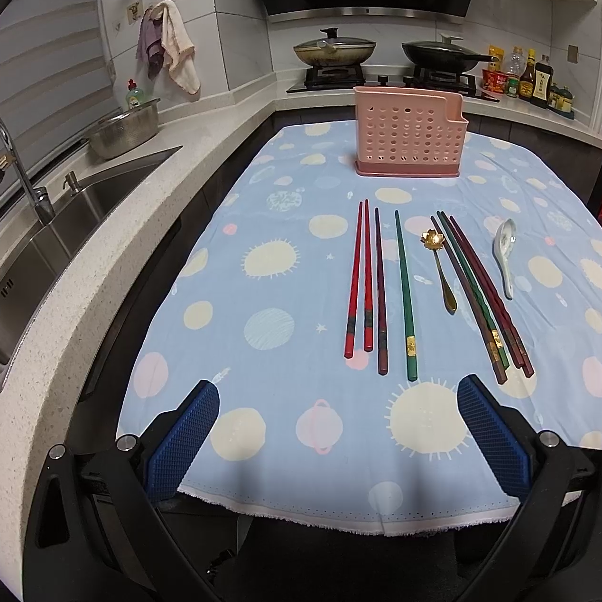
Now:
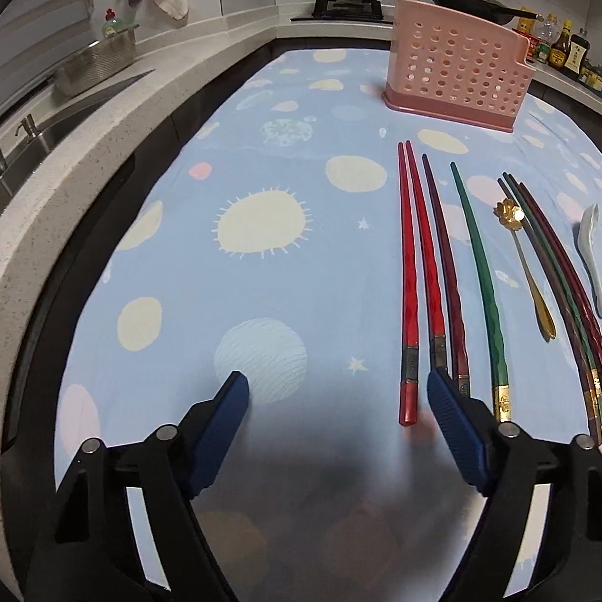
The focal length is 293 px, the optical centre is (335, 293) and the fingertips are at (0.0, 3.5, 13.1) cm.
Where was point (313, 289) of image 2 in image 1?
[299, 292]
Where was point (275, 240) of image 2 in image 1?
[278, 268]
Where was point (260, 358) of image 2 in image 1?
[268, 327]
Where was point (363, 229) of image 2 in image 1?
[329, 259]
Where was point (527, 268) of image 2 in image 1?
[441, 272]
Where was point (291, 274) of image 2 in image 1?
[287, 285]
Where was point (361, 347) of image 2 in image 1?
[324, 319]
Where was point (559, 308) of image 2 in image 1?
[465, 294]
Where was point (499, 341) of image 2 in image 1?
[409, 314]
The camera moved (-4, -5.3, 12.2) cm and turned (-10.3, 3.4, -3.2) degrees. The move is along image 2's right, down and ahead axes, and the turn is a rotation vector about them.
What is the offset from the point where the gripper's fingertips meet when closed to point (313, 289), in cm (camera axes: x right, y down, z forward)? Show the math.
Same point in image 1: (299, 292)
Lens distortion: small
Without the rotation = (299, 292) rotated by (10.3, -3.4, 3.2) degrees = (282, 236)
Shift in y = 236 - 289 = -53 px
Pixels from centre = 236 - 293 = -57 px
Depth = (focal length · move down - pixels from centre · move ahead) / shift = (293 · (-5.3) - (-57) · 12.2) / (-53) = (-1552.9 - (-695.4)) / (-53) = -857.5 / (-53) = 16.2 cm
Right of the camera = (x - centre x) · depth / focal length = (313 - 335) · 16.2 / 293 = -1.2 cm
Down from the camera = (y - centre y) · depth / focal length = (289 - 293) · 16.2 / 293 = -0.2 cm
Offset = (right, down, depth) - fingertips = (-1.2, -0.2, 16.2) - (0.0, 3.5, 13.1) = (-1.2, -3.7, 3.1) cm
Between the fingers? no
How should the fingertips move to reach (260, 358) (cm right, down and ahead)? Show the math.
Same point in image 1: (268, 327)
Lens distortion: small
Without the rotation = (268, 327) rotated by (10.3, -3.4, 3.2) degrees = (249, 270)
Shift in y = 270 - 358 = -88 px
Pixels from centre = 270 - 293 = -23 px
Depth = (focal length · move down - pixels from centre · move ahead) / shift = (293 · (-5.3) - (-23) · 12.2) / (-88) = (-1552.9 - (-280.6)) / (-88) = -1272.3 / (-88) = 14.5 cm
Right of the camera ≈ -3.9 cm
Down from the camera ≈ 3.3 cm
Offset = (right, down, depth) - fingertips = (-3.9, 3.3, 14.5) - (0.0, 3.5, 13.1) = (-3.9, -0.2, 1.4) cm
Between the fingers? maybe
